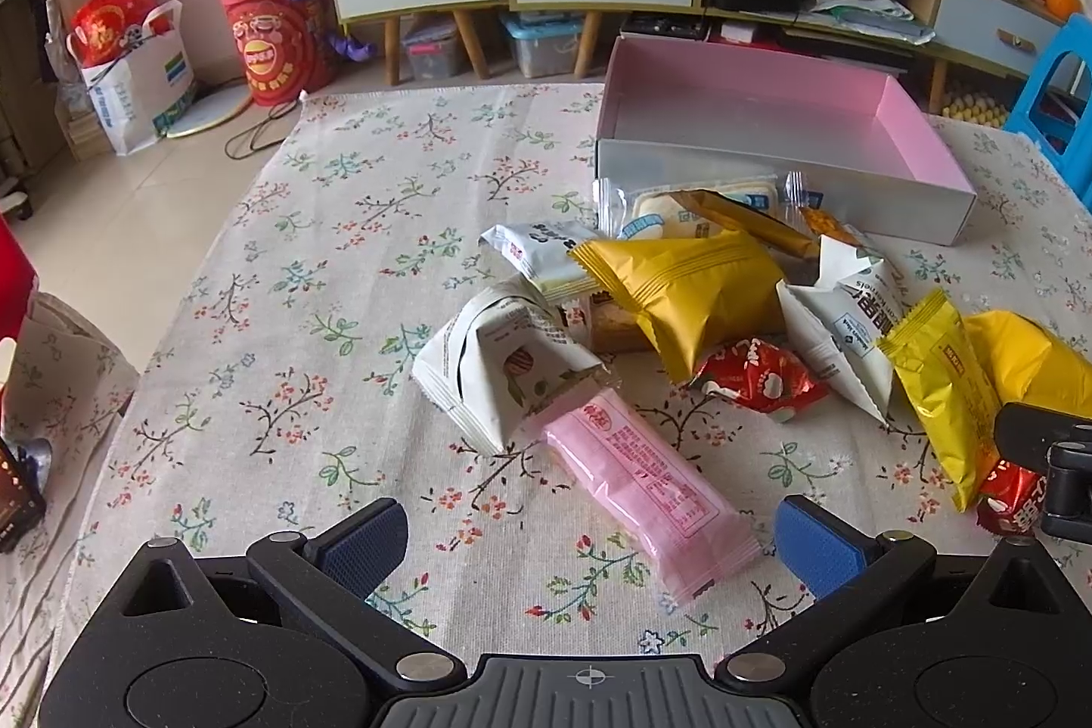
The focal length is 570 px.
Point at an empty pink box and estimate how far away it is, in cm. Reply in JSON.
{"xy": [774, 124], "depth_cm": 41.8}
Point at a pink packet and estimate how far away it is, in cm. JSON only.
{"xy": [645, 491], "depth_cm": 20.4}
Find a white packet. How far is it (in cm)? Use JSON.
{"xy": [509, 366], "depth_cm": 23.1}
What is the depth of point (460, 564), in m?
0.212
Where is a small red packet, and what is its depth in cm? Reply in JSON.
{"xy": [758, 378], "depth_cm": 22.5}
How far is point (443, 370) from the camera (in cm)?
23.2
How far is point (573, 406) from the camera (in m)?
0.235
